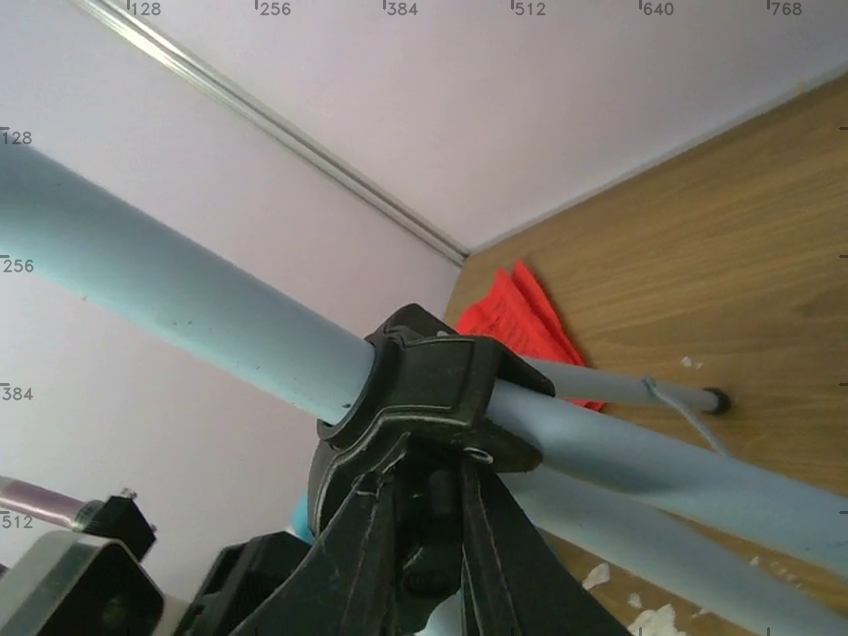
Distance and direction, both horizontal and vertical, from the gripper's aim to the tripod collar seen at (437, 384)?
right 0.1 inches, then up 0.8 inches
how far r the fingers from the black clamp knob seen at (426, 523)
approx. 0.3 inches
